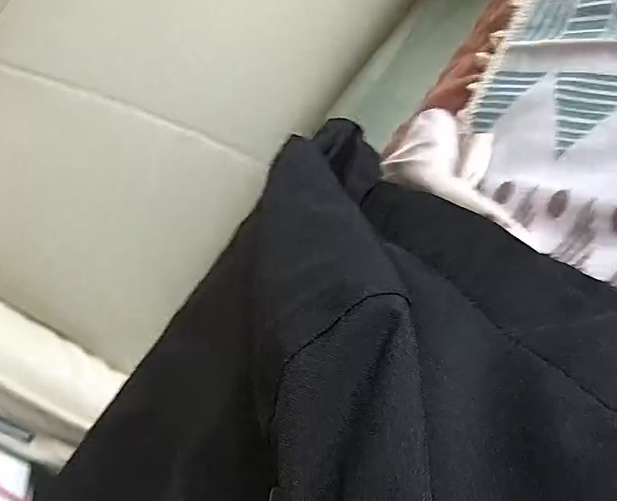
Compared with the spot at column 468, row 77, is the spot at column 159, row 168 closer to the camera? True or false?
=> false
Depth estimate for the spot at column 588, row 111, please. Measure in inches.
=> 11.1 in
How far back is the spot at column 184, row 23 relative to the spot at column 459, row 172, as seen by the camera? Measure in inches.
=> 5.8 in
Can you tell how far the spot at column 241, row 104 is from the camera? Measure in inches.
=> 19.7 in
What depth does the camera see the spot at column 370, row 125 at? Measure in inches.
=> 20.8 in
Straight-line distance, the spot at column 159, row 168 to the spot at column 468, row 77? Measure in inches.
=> 11.1 in
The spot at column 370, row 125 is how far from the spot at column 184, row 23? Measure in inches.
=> 8.1 in
